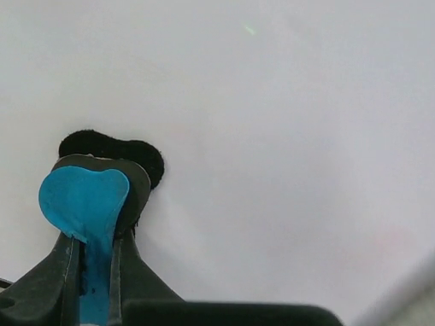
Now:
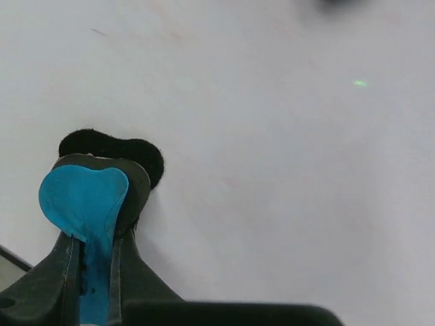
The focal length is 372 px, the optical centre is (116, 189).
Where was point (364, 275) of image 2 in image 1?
[293, 220]
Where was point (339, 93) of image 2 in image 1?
[238, 42]
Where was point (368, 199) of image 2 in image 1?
[284, 144]
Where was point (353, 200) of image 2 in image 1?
[269, 147]
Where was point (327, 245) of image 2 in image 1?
[252, 197]
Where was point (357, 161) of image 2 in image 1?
[267, 108]
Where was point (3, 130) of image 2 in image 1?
out of view
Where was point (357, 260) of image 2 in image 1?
[284, 207]
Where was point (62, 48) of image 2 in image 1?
out of view
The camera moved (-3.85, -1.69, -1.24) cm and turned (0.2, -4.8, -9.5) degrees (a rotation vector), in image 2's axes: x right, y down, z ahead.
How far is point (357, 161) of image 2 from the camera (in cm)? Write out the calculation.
Same point in image 1: (267, 108)
Lens distortion: small
With the camera's turn undone = (267, 108) rotated by (-0.2, 4.8, 9.5) degrees = (316, 136)
Parallax in x = 316 - 357 = -41 px
Pixels from centre = 316 - 116 = 200 px
Depth = (focal length × move right - pixels from centre × move ahead) / parallax = (372 × (-3.85) - 200 × (-1.24)) / (-41) = (-1432.2 - (-248)) / (-41) = -1184.2 / (-41) = 28.9 cm
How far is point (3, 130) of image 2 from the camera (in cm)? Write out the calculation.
Same point in image 1: out of view, so can't triangulate
Estimated depth ≈ 25.4 cm
